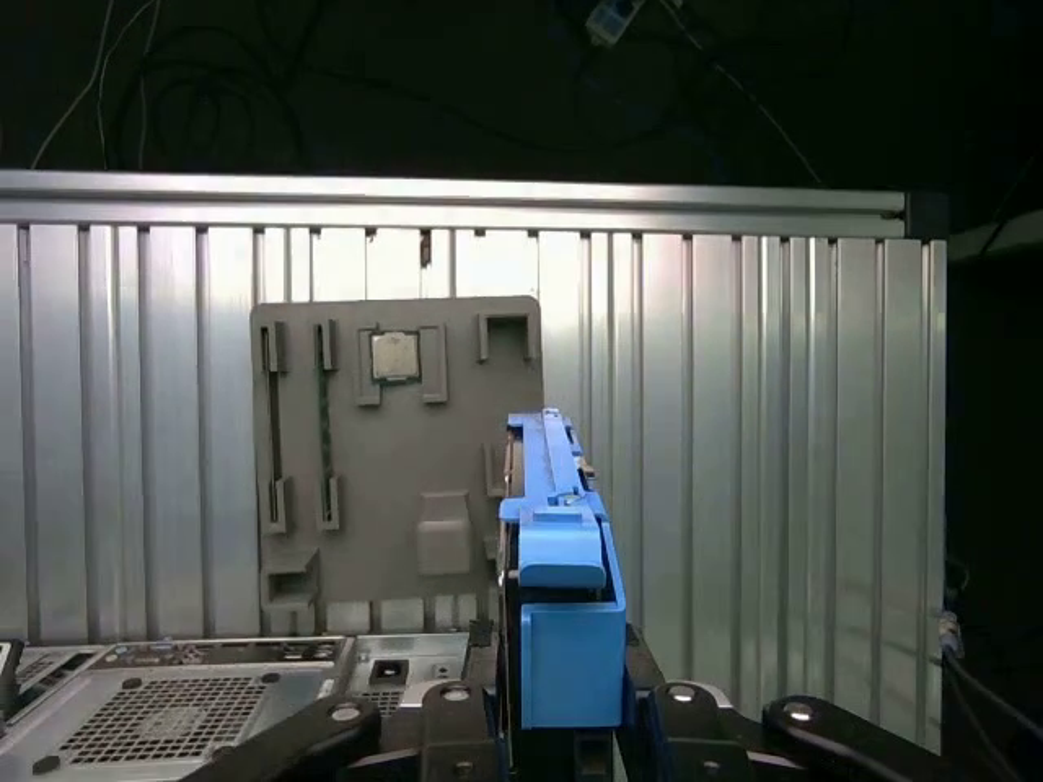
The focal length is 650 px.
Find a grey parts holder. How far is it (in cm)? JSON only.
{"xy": [385, 399], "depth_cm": 45.9}
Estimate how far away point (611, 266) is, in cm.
48.6
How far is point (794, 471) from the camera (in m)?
0.503
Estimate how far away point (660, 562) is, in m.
0.492
